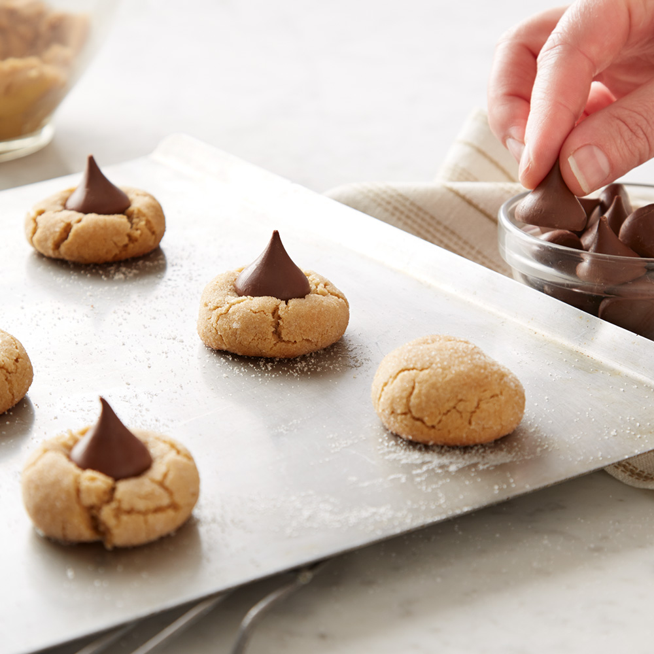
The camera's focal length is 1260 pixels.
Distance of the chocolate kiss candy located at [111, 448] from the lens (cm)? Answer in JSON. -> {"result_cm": 33.9}
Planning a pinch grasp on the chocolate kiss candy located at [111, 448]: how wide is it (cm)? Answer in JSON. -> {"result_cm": 1.9}
